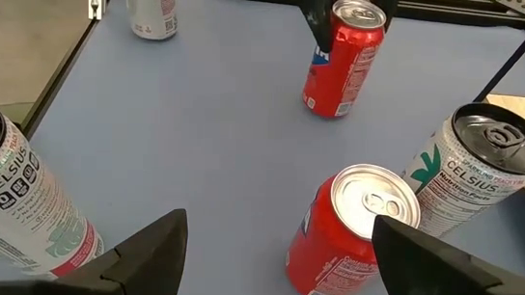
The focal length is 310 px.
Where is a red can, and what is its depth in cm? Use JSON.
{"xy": [340, 67], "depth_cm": 32.8}
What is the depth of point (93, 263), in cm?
6.7
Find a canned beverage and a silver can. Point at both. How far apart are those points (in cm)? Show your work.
Canned beverage: pixel (331, 264), depth ~ 19.9 cm
Silver can: pixel (483, 155), depth ~ 17.2 cm
Gap across the image ~ 10.3 cm
Depth gap = 19.9 - 17.2 = 2.7 cm
Total distance = sqrt(gap across the image**2 + depth gap**2) = sqrt(10.3**2 + 2.7**2) = 10.6 cm
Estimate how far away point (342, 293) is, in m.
0.235
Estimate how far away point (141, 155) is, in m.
0.340
